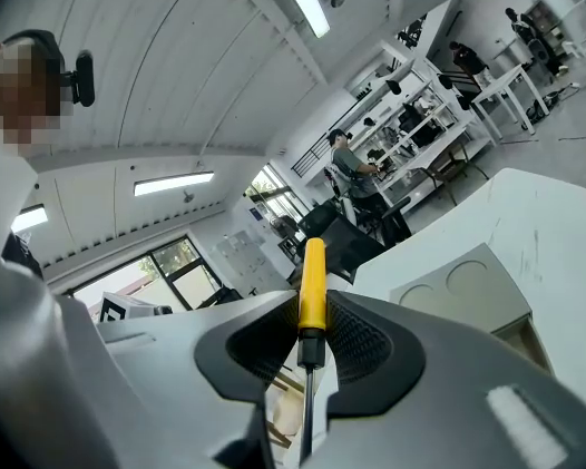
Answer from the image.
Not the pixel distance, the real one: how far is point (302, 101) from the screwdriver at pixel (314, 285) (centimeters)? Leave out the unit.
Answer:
369
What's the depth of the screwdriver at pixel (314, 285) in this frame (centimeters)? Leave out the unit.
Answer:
12
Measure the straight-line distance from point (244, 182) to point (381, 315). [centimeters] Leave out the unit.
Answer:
426
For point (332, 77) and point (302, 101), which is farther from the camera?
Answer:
point (302, 101)
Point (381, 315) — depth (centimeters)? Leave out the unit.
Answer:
7
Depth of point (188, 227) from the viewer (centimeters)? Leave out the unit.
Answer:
355
